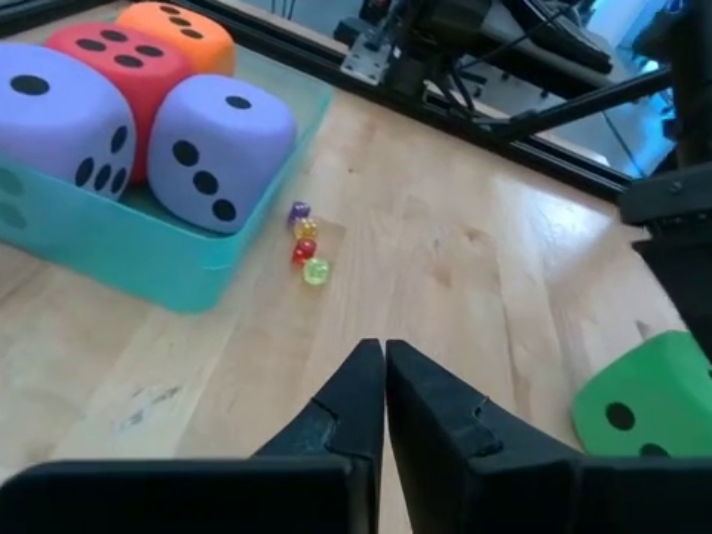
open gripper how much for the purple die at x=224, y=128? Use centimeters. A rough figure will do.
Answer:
8 centimeters
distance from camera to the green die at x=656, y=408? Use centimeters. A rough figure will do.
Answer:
26 centimeters
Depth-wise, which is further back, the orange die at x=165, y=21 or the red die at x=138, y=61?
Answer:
The orange die
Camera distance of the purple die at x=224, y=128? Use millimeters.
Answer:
285 millimeters
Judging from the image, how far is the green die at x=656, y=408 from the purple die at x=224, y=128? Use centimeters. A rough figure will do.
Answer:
29 centimeters
